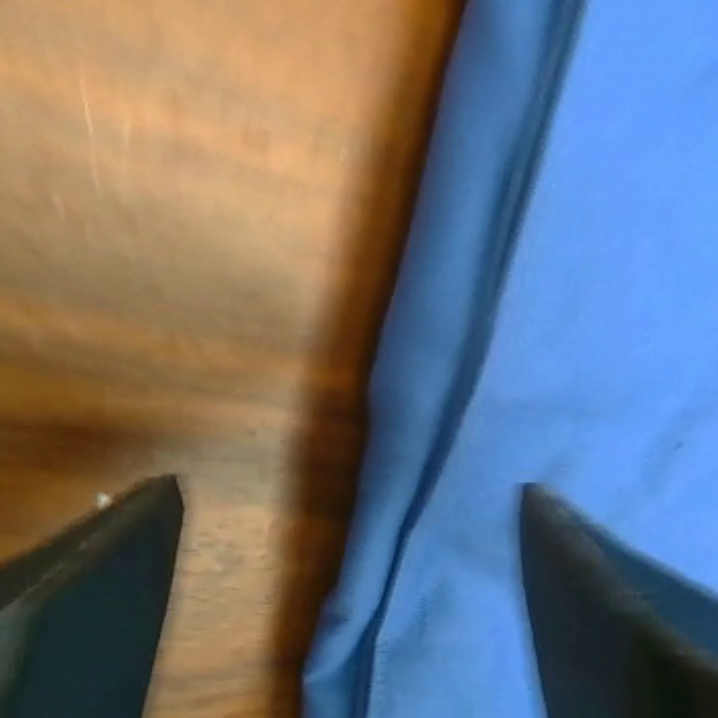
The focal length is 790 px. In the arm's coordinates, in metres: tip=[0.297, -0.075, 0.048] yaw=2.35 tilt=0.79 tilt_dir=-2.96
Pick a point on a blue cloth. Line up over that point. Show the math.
Blue cloth: pixel (712, 289)
Spot straight below the gripper: (273, 447)
Offset right in the image ≈ 0.095 m
Offset up in the image ≈ 0.035 m
Image right, in the arm's axes = (cos(yaw), sin(yaw)) = (cos(2.35), sin(2.35)) = (-0.703, 0.711)
Image up, in the arm's axes = (-sin(yaw), cos(yaw)) = (-0.711, -0.703)
Move = offset right × image right + offset up × image up = 0.095 × (-0.703, 0.711) + 0.035 × (-0.711, -0.703) = (-0.092, 0.043) m
Goal = tip + move = (0.297, -0.075) + (-0.092, 0.043) = (0.205, -0.032) m
Distance to move = √((-0.092)² + 0.043²) = 0.102 m
Lined up before the move (within 0.02 m)? 0.102 ≥ 0.02, so no
